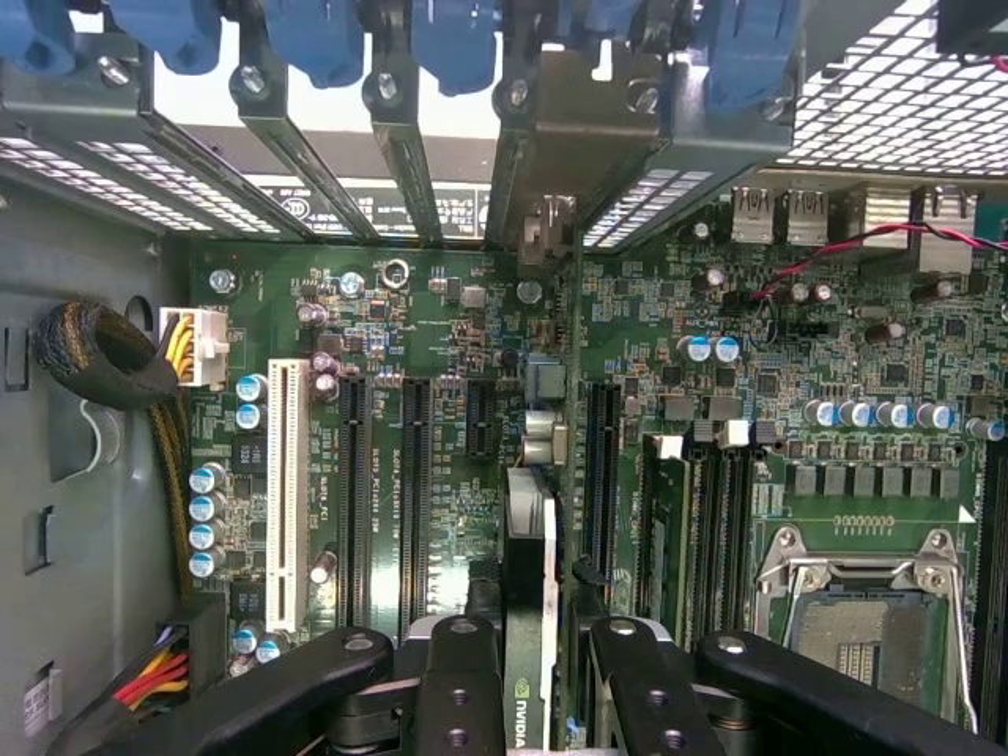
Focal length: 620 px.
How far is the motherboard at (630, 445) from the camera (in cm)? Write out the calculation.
Physical size ≈ 27.5 cm
Edges: (190, 415), (986, 470)
Apparent size = √((986 − 190)² + (470 − 415)²) = 798 px
Depth = focal length × physical size / apparent size = 620 × 27.5 / 798 = 21.4 cm
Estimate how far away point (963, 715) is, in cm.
21.9
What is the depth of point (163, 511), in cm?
19.8
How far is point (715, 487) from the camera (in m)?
0.211
